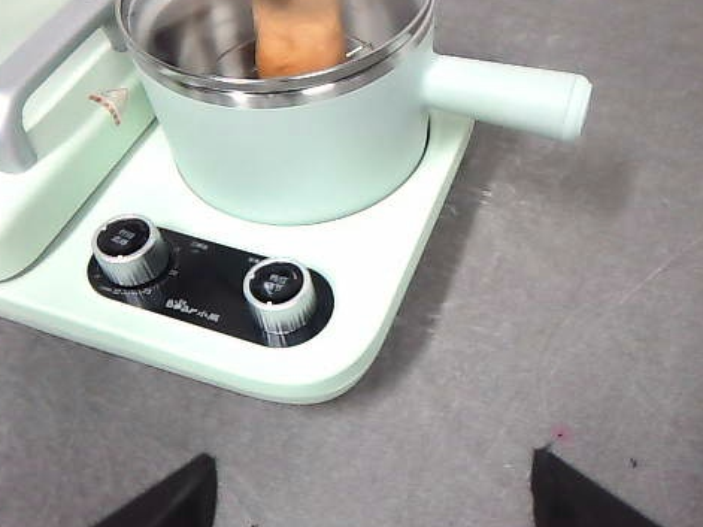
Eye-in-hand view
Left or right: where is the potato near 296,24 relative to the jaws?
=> Left.
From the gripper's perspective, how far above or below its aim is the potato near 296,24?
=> Up 84mm.
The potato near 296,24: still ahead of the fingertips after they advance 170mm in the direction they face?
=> Yes.
